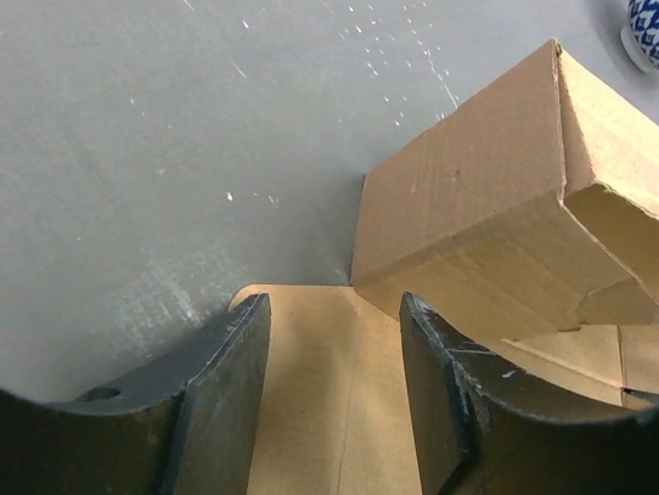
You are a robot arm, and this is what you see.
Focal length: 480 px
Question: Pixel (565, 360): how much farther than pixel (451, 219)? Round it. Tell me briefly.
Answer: 9 cm.

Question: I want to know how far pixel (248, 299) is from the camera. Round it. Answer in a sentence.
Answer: It's 14 cm away.

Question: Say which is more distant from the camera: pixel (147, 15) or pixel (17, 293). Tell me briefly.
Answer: Looks like pixel (147, 15).

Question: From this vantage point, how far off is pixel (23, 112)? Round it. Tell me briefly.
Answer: Roughly 13 cm from the viewpoint.

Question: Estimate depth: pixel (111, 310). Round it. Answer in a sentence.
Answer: It's roughly 13 cm from the lens.

